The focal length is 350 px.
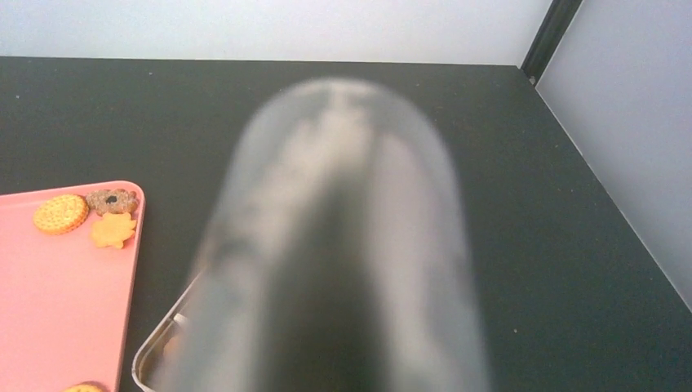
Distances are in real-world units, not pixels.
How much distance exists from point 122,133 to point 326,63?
0.325m

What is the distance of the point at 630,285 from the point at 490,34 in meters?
0.448

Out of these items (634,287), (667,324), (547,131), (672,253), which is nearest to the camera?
(667,324)

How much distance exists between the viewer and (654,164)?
0.425 metres

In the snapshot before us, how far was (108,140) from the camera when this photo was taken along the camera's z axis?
1.455 feet

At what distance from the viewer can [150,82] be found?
20.88 inches

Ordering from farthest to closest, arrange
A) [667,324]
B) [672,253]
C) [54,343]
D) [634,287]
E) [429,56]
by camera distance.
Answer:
[429,56], [672,253], [634,287], [667,324], [54,343]

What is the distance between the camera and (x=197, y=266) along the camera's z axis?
33.9cm

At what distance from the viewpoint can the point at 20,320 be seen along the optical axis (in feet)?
0.972

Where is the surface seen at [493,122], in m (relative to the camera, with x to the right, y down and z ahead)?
(0.220, -0.110, 0.514)

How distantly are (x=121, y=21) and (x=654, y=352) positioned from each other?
0.788m

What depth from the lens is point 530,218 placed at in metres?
0.402

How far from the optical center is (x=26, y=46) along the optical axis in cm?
57.4

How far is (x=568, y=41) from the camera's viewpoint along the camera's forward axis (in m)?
0.567

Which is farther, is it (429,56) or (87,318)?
(429,56)

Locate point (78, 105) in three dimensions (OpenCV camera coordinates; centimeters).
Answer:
(-36.6, -12.7, 48.5)

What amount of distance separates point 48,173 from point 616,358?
61.1cm

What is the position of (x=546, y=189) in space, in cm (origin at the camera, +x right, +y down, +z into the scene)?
(25.1, -0.9, 43.1)

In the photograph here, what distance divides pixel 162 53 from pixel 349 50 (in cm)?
31.9

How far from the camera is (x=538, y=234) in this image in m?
0.387

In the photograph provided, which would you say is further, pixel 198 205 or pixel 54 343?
pixel 198 205

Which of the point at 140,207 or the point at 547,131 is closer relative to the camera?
the point at 140,207

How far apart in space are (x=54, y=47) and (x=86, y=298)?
497 mm
